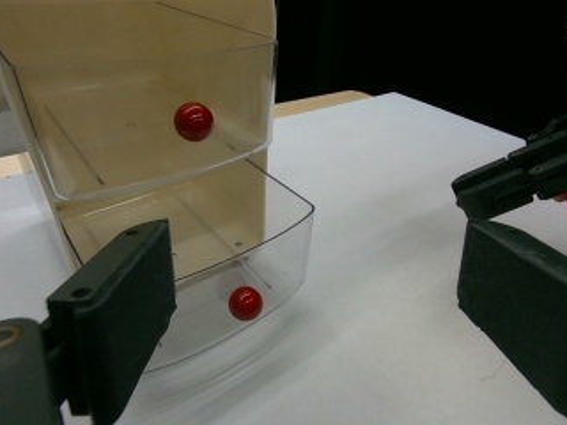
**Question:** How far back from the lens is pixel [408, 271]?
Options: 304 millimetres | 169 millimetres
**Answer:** 304 millimetres

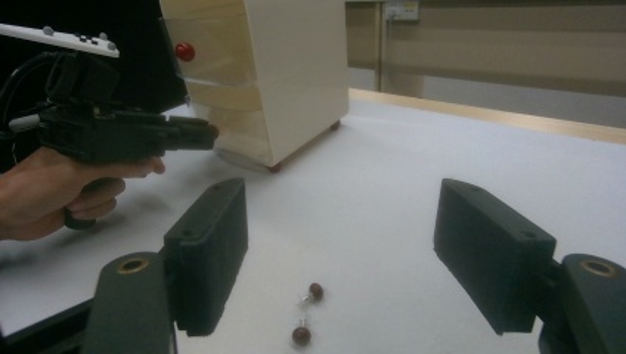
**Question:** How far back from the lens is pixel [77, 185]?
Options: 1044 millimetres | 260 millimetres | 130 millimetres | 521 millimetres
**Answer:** 260 millimetres

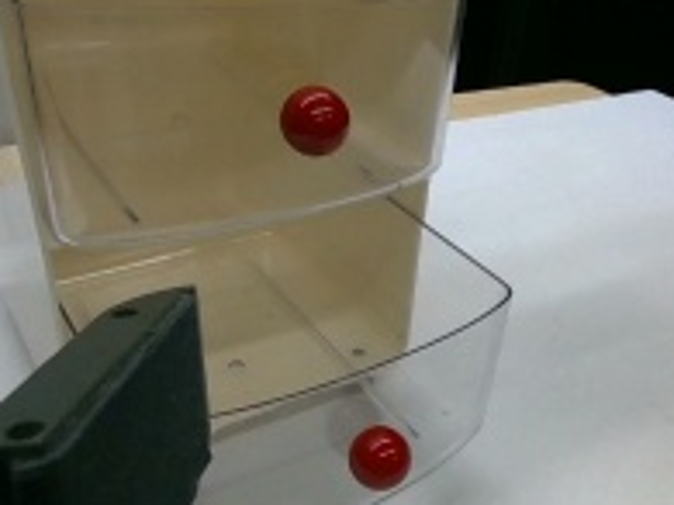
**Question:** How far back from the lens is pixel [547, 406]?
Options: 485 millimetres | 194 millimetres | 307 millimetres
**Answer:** 307 millimetres

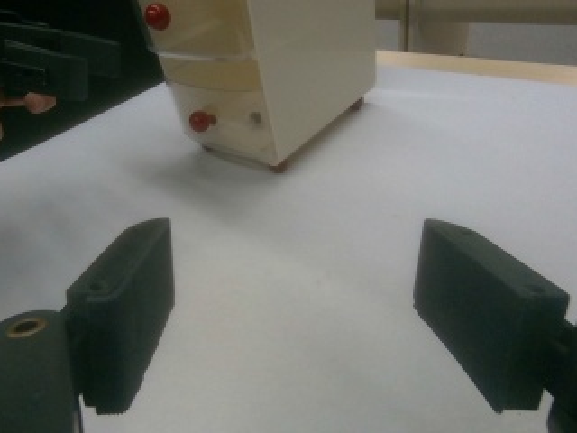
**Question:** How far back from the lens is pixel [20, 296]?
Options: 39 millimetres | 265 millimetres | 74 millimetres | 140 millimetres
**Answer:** 265 millimetres

